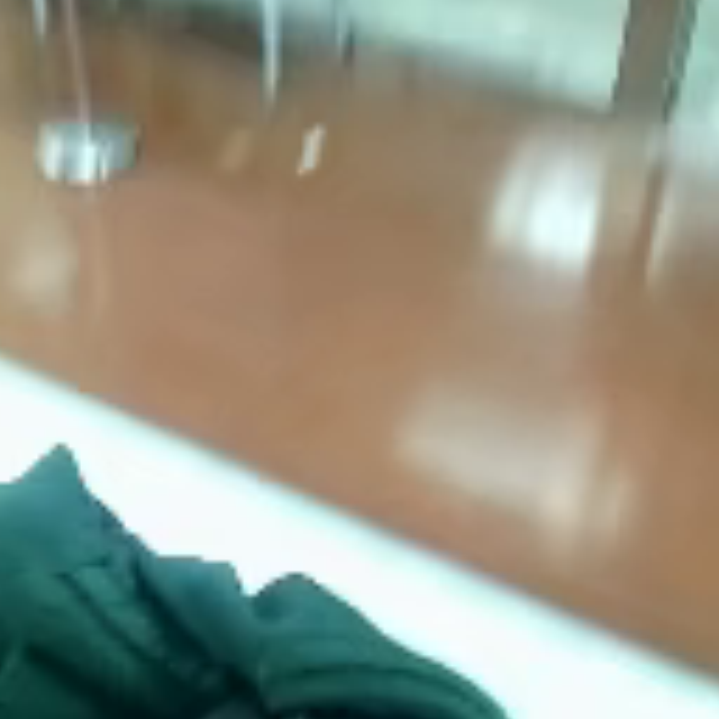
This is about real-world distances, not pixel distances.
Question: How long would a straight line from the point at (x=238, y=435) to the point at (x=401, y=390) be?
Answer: Roughly 0.18 m.

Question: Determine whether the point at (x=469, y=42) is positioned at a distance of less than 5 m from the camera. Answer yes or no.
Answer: Yes.

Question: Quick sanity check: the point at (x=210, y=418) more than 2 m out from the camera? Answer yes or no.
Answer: No.

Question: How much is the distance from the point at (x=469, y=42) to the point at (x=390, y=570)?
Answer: Roughly 1.19 m.

